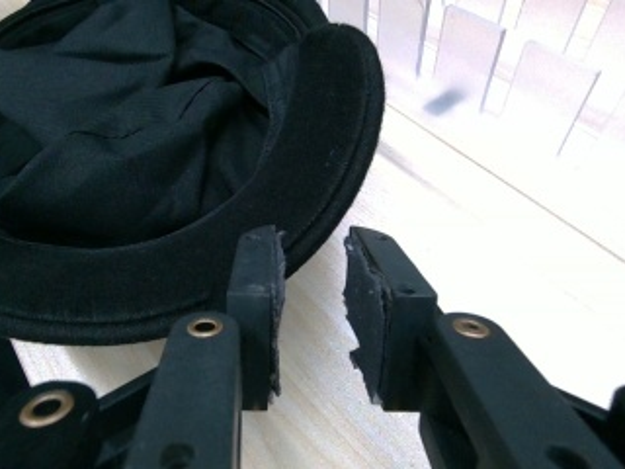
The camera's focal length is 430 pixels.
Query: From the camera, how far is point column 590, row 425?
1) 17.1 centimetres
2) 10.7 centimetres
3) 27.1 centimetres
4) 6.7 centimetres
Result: 4
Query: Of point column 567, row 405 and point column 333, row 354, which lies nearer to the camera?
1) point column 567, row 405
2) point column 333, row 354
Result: 1
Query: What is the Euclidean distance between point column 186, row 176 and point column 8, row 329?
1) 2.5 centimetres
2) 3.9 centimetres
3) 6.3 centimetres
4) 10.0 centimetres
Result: 4
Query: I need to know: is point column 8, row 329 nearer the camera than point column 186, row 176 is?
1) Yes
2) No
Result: 1
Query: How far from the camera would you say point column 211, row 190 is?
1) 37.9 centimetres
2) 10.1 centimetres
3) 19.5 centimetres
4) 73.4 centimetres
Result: 3
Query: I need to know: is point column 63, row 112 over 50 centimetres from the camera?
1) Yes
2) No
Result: 2
